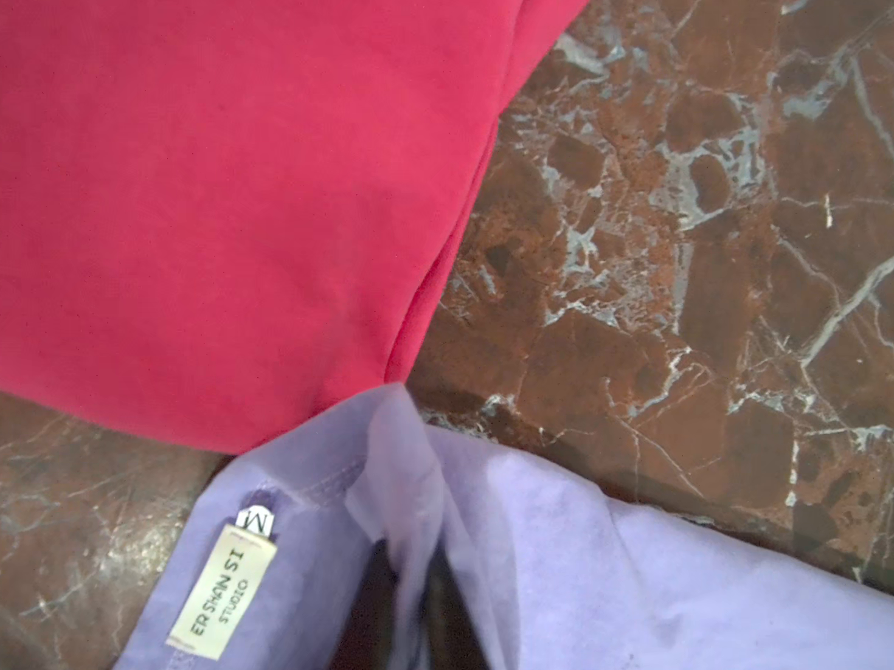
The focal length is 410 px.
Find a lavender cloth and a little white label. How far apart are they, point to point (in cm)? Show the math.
Lavender cloth: pixel (615, 599), depth: about 14.8 cm
Little white label: pixel (222, 594), depth: about 12.0 cm
Gap across the image: about 13.1 cm
Depth gap = 14.8 - 12.0 = 2.8 cm
Total distance = sqrt(gap across the image^2 + depth gap^2) = sqrt(13.1^2 + 2.8^2) = 13.4 cm
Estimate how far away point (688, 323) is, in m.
0.15
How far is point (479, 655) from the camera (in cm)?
6.3
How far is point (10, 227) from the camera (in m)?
0.08
